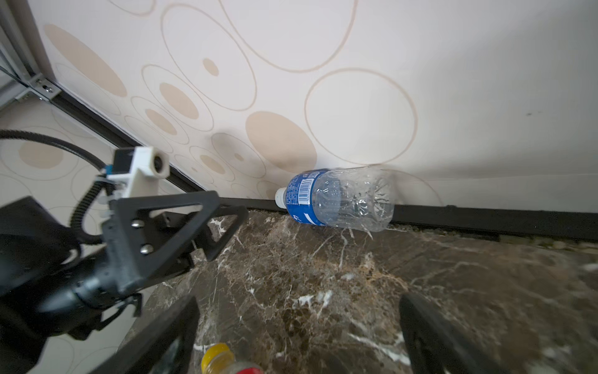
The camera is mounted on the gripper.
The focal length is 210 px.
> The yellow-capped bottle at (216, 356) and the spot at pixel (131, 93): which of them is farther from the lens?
The spot at pixel (131, 93)
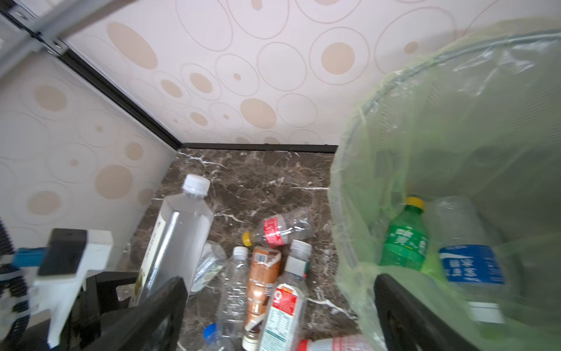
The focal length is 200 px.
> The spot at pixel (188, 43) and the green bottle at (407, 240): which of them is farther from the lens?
The spot at pixel (188, 43)
